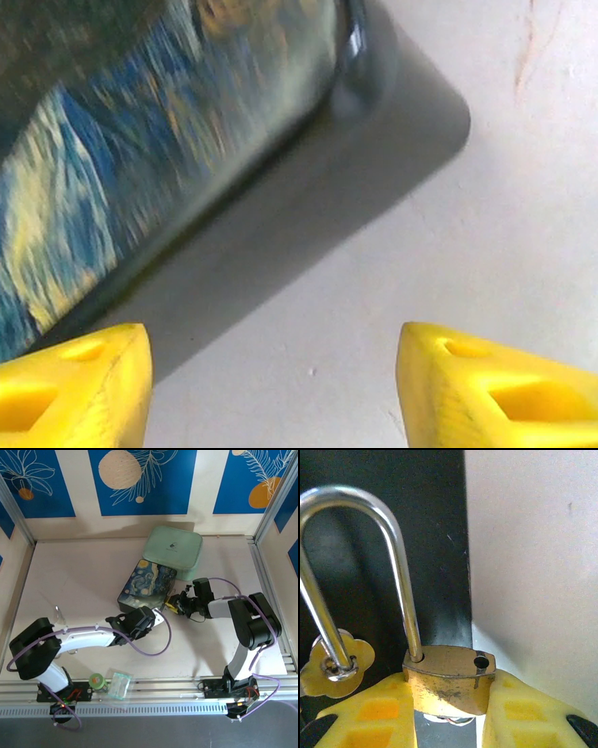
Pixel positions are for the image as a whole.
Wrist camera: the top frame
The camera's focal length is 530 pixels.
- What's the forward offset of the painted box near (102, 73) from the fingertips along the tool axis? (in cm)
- 2.1 centimetres.
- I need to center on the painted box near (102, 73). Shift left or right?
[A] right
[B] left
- [B] left
